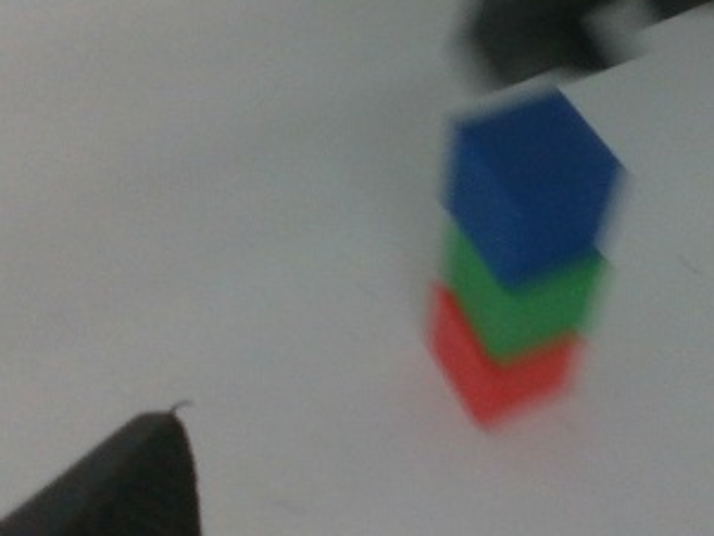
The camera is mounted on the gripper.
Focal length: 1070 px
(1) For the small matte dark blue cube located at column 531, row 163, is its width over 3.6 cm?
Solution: Yes.
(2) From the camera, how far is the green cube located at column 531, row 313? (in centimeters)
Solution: 44.2 cm.
